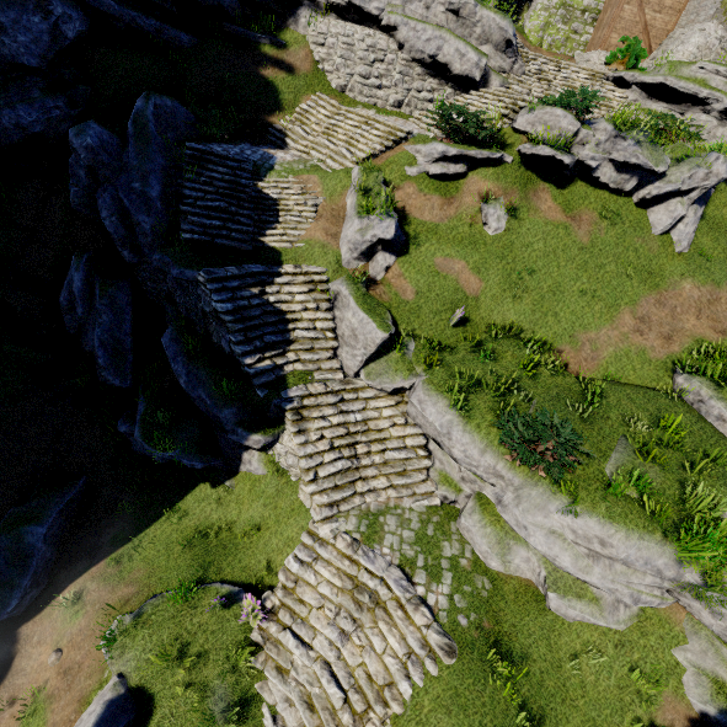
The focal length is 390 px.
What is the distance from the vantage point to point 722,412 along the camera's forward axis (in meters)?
11.3

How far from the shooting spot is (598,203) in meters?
15.2

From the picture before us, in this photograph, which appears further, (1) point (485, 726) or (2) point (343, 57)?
(2) point (343, 57)

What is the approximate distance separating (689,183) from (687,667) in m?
15.0

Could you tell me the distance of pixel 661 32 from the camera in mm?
20362

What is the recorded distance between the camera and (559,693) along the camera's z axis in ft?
26.1

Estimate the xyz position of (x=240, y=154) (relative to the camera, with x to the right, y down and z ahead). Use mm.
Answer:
(-4544, -7680, 14561)

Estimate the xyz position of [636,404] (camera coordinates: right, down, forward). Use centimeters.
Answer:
(801, 120, 1165)

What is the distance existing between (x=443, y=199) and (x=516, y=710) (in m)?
14.6

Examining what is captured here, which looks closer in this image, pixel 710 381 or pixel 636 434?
pixel 636 434

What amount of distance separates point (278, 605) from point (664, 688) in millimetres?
8086

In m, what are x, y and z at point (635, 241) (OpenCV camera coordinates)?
(10.14, -4.54, 14.93)

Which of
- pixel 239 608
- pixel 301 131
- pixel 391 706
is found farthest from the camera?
pixel 301 131

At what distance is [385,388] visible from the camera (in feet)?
38.3

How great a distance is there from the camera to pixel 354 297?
12412 mm

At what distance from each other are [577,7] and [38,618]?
3508 centimetres

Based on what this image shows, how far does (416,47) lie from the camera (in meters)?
17.5

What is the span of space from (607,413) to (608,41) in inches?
835

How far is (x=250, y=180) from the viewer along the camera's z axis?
14345mm

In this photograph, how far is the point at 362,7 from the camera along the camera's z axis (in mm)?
17071

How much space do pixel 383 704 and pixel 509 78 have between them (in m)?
24.2

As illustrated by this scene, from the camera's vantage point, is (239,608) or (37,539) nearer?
(239,608)

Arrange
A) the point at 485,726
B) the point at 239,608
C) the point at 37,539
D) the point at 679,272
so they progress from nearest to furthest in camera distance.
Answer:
the point at 485,726 → the point at 239,608 → the point at 37,539 → the point at 679,272
